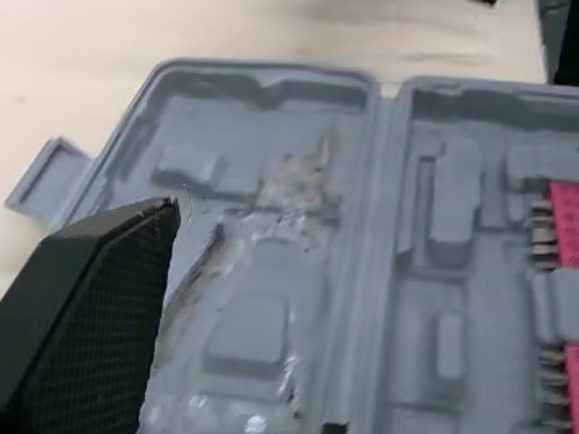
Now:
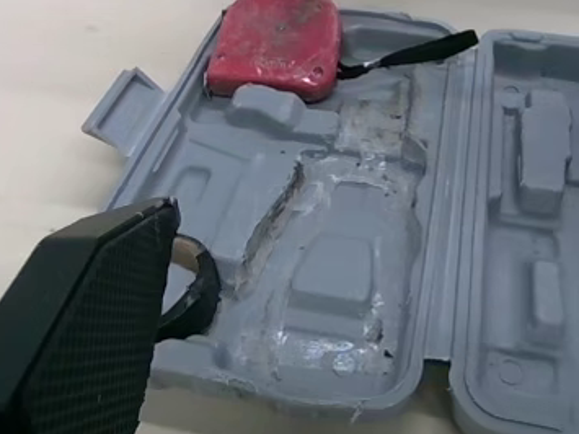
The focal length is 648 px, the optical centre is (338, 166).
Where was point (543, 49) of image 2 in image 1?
[460, 95]
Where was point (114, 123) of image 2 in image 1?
[38, 194]
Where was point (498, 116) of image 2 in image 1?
[413, 166]
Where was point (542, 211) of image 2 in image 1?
[450, 262]
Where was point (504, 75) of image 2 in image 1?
[424, 121]
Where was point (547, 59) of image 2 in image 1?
[464, 104]
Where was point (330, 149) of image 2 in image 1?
[252, 206]
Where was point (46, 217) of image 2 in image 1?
out of view
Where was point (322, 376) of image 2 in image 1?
out of view
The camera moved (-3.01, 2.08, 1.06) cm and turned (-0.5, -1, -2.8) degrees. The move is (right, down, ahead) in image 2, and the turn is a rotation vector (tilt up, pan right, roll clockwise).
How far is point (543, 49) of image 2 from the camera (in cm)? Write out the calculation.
Same point in image 1: (460, 95)
Lens distortion: small
With the camera's turn undone = (460, 95) rotated by (0.5, 1, 2.8) degrees = (475, 95)
Disparity in x = 475 - 543 = -68 px
Pixels from centre = 475 - 338 = 137 px
Depth = (focal length * move right - pixels from centre * move ahead) / disparity = (648 * (-3.01) - 137 * 1.06) / (-68) = (-1950.48 - 145.22) / (-68) = -2095.7 / (-68) = 30.8 cm
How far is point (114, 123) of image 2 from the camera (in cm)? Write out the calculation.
Same point in image 1: (38, 194)
Lens distortion: small
With the camera's turn undone = (38, 194) rotated by (0.5, 1, 2.8) degrees = (51, 174)
Disparity in x = 51 - 114 = -63 px
Pixels from centre = 51 - 338 = -287 px
Depth = (focal length * move right - pixels from centre * move ahead) / disparity = (648 * (-3.01) - (-287) * 1.06) / (-63) = (-1950.48 - (-304.22)) / (-63) = -1646.26 / (-63) = 26.1 cm
